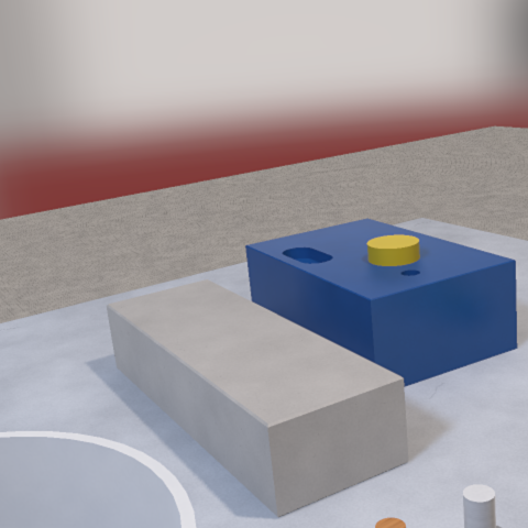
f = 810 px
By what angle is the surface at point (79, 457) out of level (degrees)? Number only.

90

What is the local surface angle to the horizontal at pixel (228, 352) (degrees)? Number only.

0

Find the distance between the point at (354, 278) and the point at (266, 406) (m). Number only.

0.118

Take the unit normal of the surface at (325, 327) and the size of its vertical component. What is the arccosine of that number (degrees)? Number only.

90

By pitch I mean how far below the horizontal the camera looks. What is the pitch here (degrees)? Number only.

16

